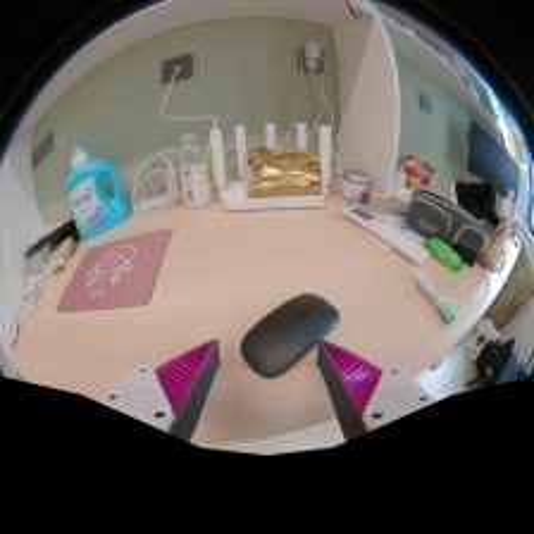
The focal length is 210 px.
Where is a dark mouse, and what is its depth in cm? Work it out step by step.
Location: (289, 330)
Edge pixels: (271, 313), (305, 351)
Size in the image = sqrt((305 - 271)**2 + (351 - 313)**2) = 51 px
Physical size ~ 5.1 cm
Depth = focal length * physical size / size in the image = 210 * 5.1 / 51 = 21.0 cm
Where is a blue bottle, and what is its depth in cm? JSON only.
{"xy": [96, 213], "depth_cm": 40.4}
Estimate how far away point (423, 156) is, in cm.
60.6
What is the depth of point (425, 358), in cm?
16.8
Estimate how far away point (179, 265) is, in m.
0.314
